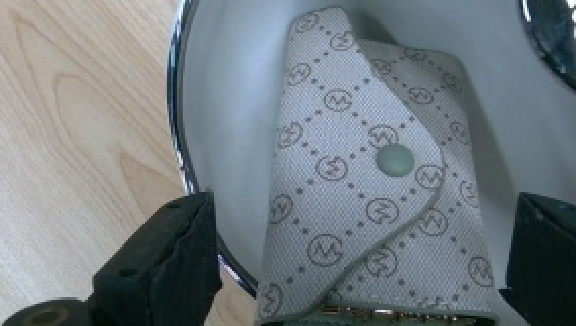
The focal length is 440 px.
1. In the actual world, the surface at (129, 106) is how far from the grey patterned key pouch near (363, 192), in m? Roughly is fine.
about 0.12 metres
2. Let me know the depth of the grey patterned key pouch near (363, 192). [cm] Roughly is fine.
about 12 centimetres
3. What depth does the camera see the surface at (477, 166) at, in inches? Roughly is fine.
about 6 inches
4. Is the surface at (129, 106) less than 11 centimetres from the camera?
no
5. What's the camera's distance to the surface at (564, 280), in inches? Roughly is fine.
about 3 inches
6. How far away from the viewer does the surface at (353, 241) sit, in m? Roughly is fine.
about 0.11 metres
